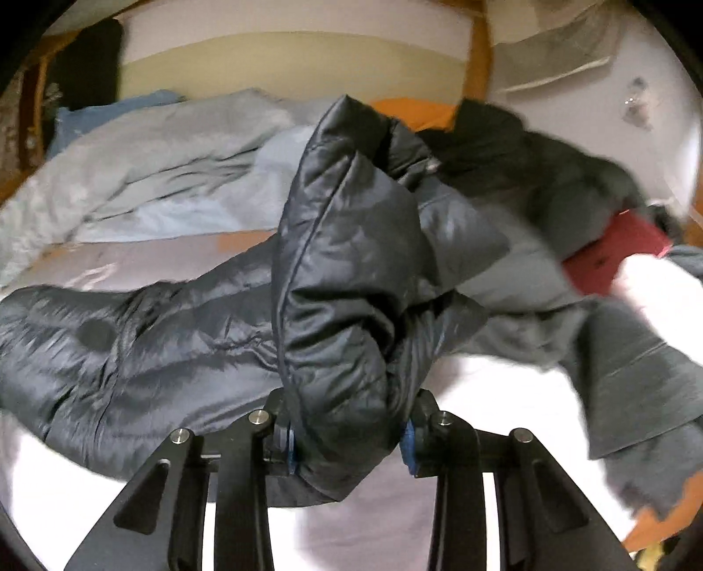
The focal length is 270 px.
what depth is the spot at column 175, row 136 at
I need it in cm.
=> 51.2 cm
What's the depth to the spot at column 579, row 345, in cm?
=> 22.8 cm
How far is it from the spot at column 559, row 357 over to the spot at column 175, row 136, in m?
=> 0.913 m
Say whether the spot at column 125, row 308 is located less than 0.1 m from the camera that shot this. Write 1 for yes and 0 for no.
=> 0
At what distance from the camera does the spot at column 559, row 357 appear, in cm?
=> 24.9 cm
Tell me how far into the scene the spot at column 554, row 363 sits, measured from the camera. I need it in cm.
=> 25.6 cm
